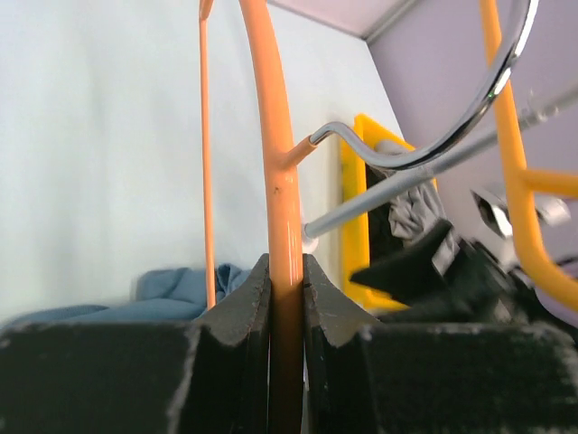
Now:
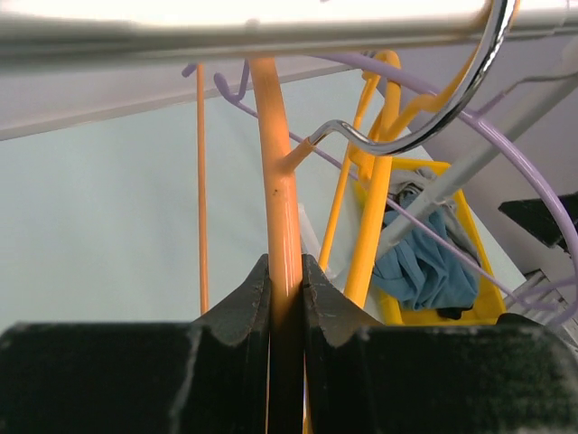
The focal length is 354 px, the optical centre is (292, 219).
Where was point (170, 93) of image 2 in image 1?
out of view
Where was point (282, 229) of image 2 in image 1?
moved
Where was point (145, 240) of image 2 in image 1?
[89, 91]
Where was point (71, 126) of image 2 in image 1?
out of view
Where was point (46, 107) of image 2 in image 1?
out of view
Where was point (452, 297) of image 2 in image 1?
hidden
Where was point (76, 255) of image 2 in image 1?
out of view
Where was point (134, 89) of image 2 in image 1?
out of view
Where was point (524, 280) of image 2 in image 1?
hidden
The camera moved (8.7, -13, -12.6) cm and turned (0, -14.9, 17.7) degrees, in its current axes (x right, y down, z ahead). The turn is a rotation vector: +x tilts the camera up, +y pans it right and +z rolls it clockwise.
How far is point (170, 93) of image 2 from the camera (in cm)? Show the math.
Match in image 1: out of view, so can't triangulate
Depth by eye ≈ 78.4 cm
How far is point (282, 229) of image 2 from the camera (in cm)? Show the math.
Match in image 1: it moved, so can't triangulate
Depth by eye ≈ 11.8 cm
